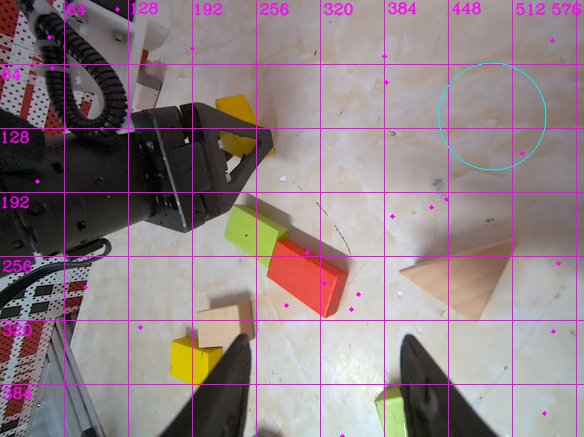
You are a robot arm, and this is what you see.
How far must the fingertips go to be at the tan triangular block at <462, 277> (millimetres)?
79

